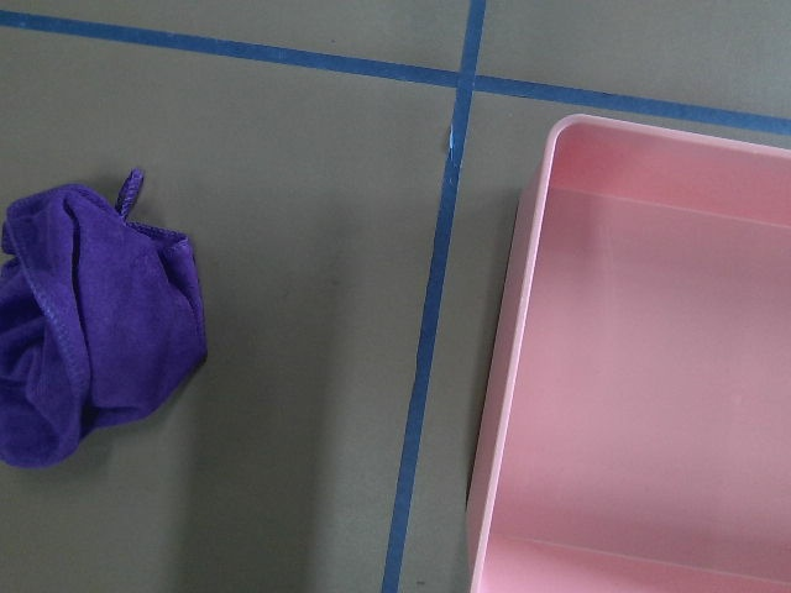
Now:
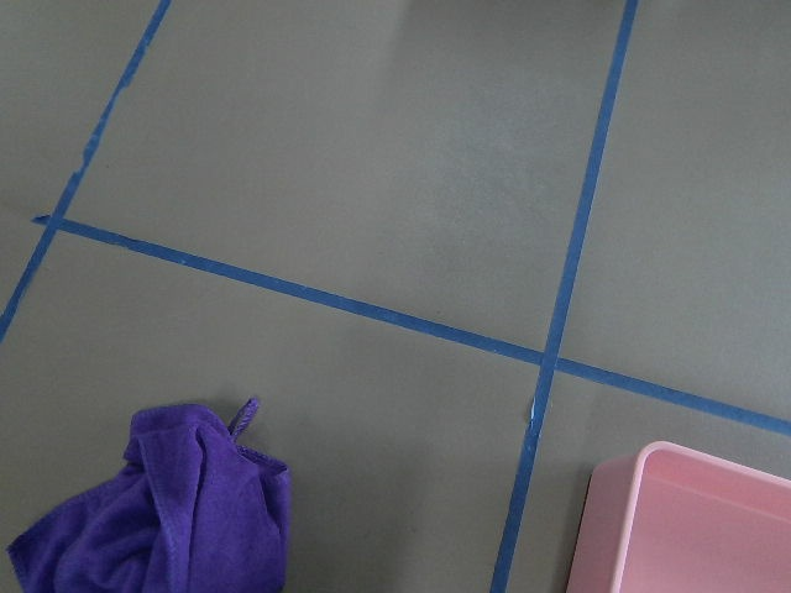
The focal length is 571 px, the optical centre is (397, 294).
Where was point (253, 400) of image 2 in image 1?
[136, 172]
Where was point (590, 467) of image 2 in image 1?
[517, 192]
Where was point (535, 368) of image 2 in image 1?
[451, 91]
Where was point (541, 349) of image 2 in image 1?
[456, 68]
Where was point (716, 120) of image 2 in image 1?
out of view
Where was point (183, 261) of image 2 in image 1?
[23, 24]
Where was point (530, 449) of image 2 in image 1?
[452, 181]
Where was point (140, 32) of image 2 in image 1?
out of view
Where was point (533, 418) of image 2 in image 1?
[452, 147]
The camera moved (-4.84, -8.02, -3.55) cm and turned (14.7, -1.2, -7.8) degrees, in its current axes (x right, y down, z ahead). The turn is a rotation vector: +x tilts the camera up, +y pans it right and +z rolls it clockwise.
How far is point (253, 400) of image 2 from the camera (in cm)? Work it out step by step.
Match in image 1: (136, 172)
Lens distortion: small
Corrected for the turn = (136, 172) rotated by (-14.7, 1.2, 7.8) degrees = (166, 288)
Parallax in y = 288 − 400 = -112 px
Pixels from centre = 288 − 294 = -6 px
Depth = (focal length × move down − pixels from centre × move ahead) / parallax = (571 × (-8.02) − (-6) × (-3.55)) / (-112) = (-4579.42 − 21.3) / (-112) = -4600.72 / (-112) = 41.1 cm
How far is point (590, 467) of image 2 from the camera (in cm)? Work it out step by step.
Match in image 1: (517, 192)
Lens distortion: small
Corrected for the turn = (517, 192) rotated by (-14.7, 1.2, 7.8) degrees = (531, 357)
Parallax in y = 357 − 467 = -110 px
Pixels from centre = 357 − 294 = 63 px
Depth = (focal length × move down − pixels from centre × move ahead) / parallax = (571 × (-8.02) − 63 × (-3.55)) / (-110) = (-4579.42 − (-223.65)) / (-110) = -4355.77 / (-110) = 39.6 cm
